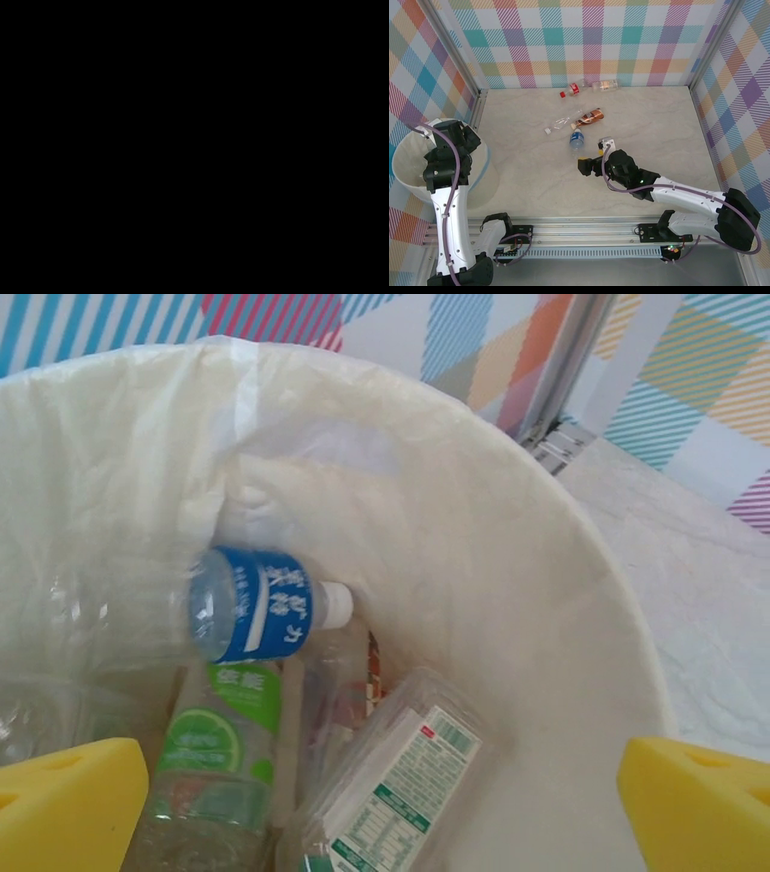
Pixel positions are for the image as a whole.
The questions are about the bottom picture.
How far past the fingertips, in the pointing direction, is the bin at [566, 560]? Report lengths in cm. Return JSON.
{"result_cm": 7.8}
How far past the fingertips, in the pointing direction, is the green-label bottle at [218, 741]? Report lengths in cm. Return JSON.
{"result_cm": 9.8}
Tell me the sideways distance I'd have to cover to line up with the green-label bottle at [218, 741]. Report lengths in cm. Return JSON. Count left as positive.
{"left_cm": 7.5}
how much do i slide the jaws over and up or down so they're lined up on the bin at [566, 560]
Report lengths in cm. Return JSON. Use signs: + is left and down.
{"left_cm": -6.2, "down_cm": -1.0}
